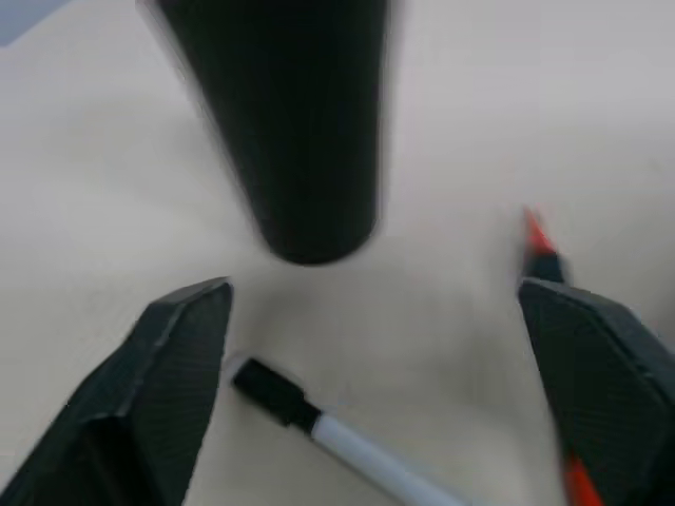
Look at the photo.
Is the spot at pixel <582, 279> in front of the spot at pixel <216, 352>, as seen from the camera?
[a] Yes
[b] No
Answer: b
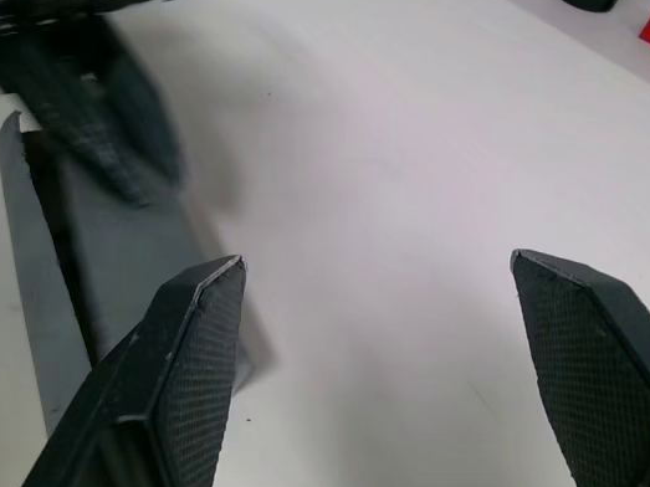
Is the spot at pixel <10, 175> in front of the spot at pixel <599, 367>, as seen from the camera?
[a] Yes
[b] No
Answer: b
